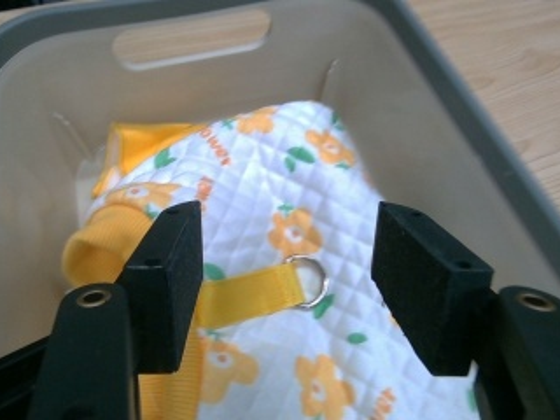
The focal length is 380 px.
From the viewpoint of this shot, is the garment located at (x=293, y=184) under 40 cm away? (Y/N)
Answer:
Y.
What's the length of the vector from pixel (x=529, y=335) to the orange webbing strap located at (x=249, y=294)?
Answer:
Roughly 10.9 cm.
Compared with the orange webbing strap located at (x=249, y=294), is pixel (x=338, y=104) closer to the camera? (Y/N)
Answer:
N.
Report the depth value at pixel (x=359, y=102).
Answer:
Roughly 22.9 cm.
